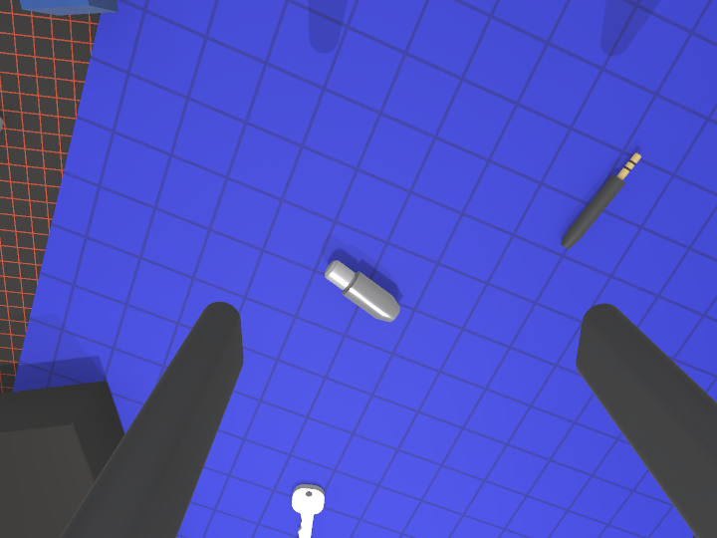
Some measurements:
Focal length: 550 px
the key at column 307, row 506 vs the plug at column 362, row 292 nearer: the plug
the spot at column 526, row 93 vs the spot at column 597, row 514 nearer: the spot at column 526, row 93
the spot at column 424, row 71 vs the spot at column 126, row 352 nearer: the spot at column 424, row 71
